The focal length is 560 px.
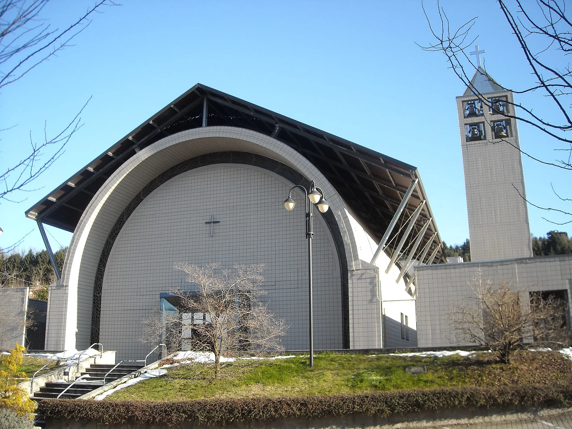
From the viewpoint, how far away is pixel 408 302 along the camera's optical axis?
2908cm

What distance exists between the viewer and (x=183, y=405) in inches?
578

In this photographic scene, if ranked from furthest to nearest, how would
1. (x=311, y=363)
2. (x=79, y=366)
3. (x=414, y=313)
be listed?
(x=414, y=313) > (x=79, y=366) > (x=311, y=363)

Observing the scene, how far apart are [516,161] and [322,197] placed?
9610 millimetres

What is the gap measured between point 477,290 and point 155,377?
35.3 ft

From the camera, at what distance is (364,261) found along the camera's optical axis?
20922 mm

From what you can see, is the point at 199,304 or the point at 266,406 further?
the point at 199,304

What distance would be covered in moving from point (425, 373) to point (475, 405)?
2.24 m

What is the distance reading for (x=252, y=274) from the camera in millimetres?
23578

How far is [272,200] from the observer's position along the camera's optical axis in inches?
968

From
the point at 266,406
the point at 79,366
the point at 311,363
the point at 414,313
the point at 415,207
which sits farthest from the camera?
the point at 414,313

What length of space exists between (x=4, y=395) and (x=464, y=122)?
68.7 ft

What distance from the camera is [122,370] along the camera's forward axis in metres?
20.7

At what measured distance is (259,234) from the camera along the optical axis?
24328mm

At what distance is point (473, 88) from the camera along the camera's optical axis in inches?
255

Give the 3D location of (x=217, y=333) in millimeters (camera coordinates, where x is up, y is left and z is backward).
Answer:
(-3742, 2158, -17594)

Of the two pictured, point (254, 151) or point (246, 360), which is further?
point (254, 151)

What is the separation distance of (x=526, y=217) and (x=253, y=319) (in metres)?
12.2

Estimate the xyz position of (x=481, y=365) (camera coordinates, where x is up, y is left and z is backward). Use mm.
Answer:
(-4249, -5489, -15773)

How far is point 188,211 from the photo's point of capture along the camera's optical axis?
2586cm

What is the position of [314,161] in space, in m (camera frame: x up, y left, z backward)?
(2.41, -1.29, -25.34)

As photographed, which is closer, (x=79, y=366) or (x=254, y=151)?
(x=79, y=366)

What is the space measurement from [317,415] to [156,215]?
1494 cm
